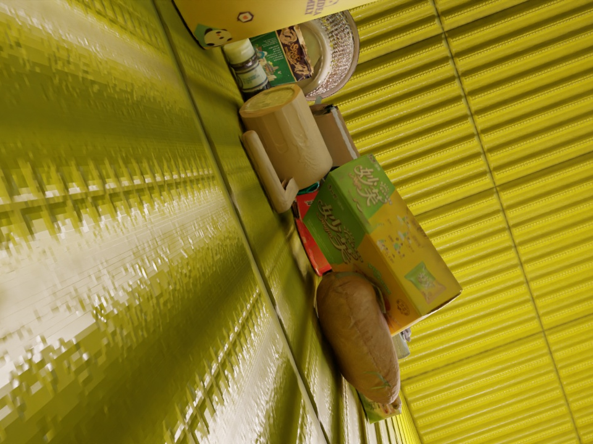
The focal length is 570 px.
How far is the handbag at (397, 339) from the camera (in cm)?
102.2
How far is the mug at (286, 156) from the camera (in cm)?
66.9
